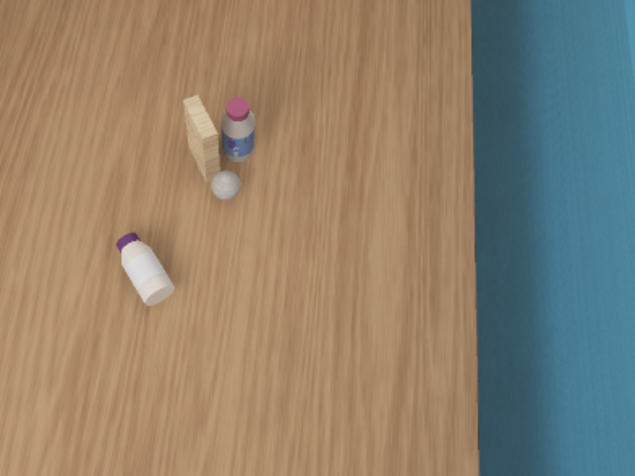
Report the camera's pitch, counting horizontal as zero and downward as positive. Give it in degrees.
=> Approx. 66°.
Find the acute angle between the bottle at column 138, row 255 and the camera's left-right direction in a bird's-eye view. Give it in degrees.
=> Approx. 56°.
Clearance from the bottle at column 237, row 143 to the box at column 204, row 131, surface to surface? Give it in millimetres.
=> Approx. 19 millimetres.
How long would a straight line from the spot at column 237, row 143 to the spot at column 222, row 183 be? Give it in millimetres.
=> Approx. 59 millimetres.
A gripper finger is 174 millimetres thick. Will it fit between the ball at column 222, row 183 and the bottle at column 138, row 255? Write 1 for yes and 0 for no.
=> 0
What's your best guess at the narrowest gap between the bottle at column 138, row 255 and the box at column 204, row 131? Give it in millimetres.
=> Approx. 124 millimetres.
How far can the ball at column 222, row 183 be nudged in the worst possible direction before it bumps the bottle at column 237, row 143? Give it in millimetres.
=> Approx. 29 millimetres.
